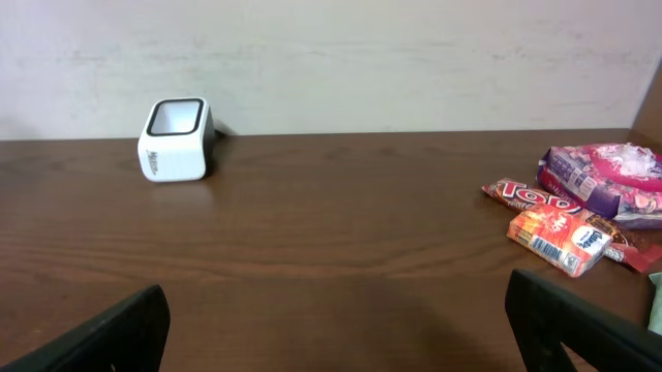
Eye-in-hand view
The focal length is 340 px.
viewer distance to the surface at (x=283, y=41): 0.529 metres
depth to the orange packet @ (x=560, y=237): 0.324 metres
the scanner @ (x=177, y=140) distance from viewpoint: 0.442 metres
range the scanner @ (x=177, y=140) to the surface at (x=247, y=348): 0.294 metres
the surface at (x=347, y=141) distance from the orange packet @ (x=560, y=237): 0.353 metres
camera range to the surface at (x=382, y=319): 0.280 metres
